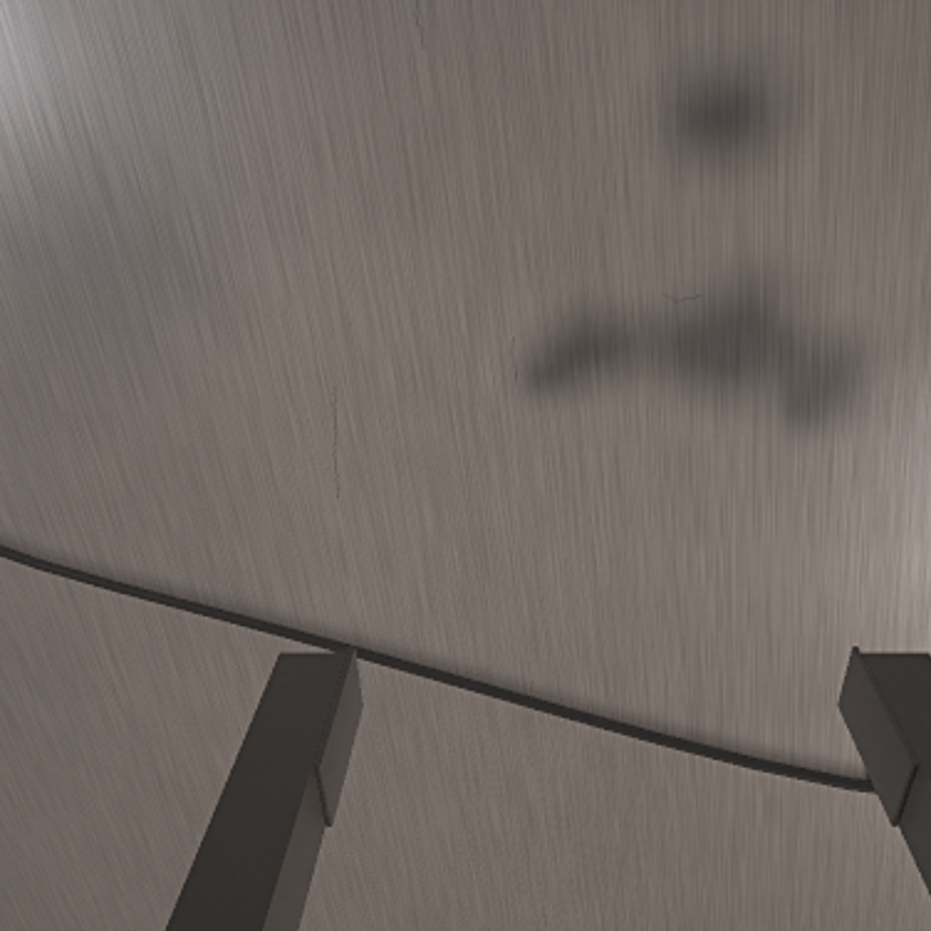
- How much further along its pointing direction must the tool tip go to reach the level of the spot at (370,394) in cm?
- 8.2 centimeters
- How much further along its pointing direction must the tool tip go to reach the level of the spot at (558,50) in cm?
- 8.0 centimeters
- How much further along its pointing direction must the tool tip go to reach the level of the spot at (224,295) in cm?
- 9.2 centimeters
- how far left or right do the fingers have to go to be in line with the spot at (224,295)
Answer in cm.
- 8.4 centimeters left
- wrist camera: gripper needs up or down to point at the spot at (224,295)?
- Up
- How much lateral travel brings the tool tip in line with the spot at (370,394) in cm?
- 5.0 centimeters left
- What's the left-right separation from the fingertips to the spot at (558,50) in cm?
- 0.6 centimeters left
